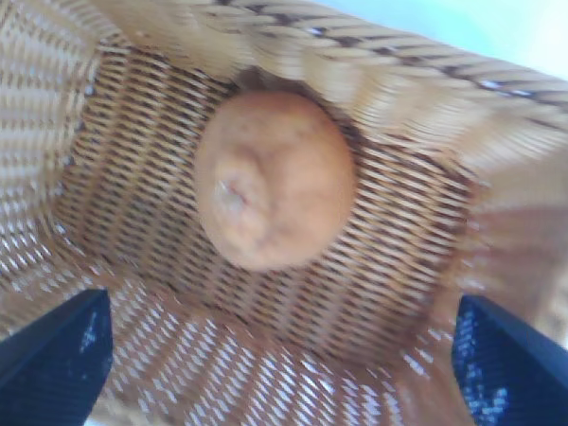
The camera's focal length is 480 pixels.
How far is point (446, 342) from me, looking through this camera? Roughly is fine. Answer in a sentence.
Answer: The camera is 0.23 metres from point (446, 342).
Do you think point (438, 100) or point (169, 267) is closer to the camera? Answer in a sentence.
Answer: Pretty sure it's point (438, 100).
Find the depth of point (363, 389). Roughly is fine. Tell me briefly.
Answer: About 0.25 metres from the camera.
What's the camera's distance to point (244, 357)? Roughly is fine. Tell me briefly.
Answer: Roughly 0.25 metres.
